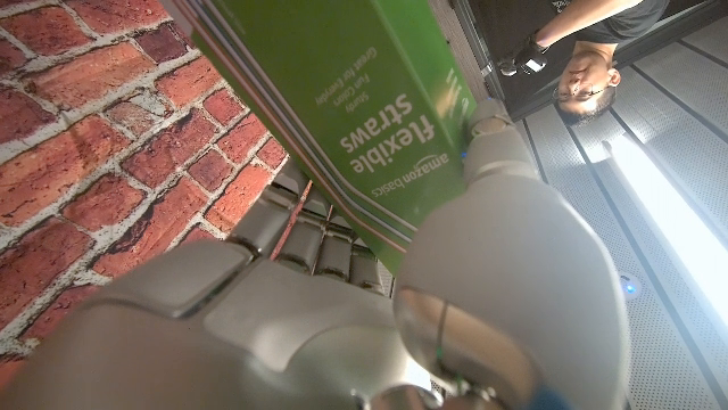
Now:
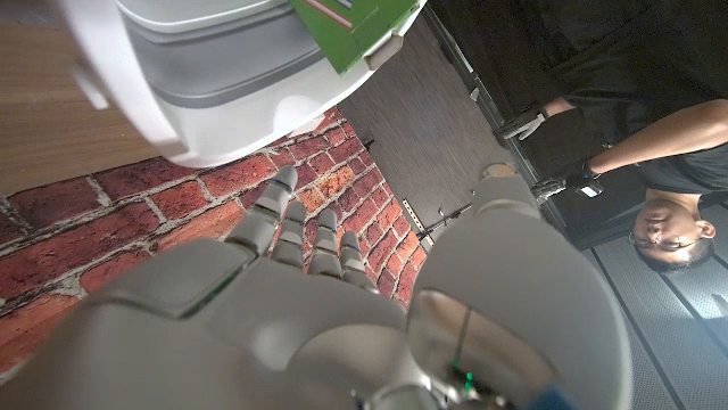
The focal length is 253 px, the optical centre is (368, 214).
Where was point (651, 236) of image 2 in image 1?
[571, 87]
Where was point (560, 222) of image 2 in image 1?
[500, 96]
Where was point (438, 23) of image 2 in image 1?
out of view
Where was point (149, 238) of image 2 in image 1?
[18, 76]
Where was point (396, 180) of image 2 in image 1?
hidden
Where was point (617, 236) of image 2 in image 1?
[545, 104]
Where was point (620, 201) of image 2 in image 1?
[553, 67]
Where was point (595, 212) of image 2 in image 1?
[531, 82]
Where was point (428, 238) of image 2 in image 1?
hidden
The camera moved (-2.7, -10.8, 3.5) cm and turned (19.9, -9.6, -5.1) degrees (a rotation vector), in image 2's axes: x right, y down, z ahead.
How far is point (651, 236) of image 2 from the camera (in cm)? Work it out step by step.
Match in image 1: (571, 87)
Lens distortion: small, but non-square pixels can throw off triangulation
Estimated depth ≈ 90.5 cm
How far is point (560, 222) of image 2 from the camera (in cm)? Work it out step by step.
Match in image 1: (500, 96)
Lens distortion: small, but non-square pixels can throw off triangulation
Estimated depth ≈ 178.0 cm
